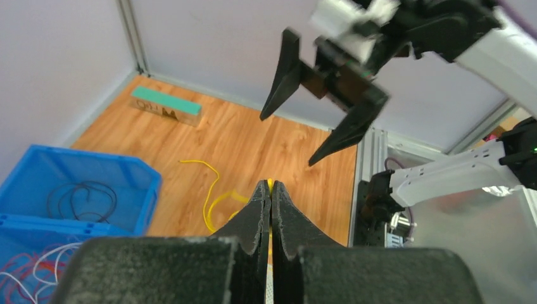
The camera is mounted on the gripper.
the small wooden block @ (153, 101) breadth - 0.059 meters
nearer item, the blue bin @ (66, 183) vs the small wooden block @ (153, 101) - The blue bin
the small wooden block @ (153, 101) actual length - 0.195 meters
